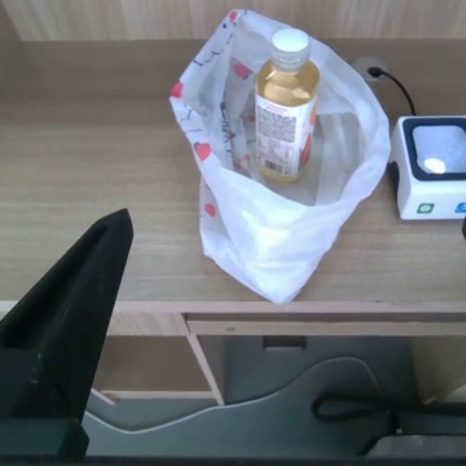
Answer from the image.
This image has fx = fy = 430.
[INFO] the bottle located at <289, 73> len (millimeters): 174
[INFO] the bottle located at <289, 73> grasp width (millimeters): 64
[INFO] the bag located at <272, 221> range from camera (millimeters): 375
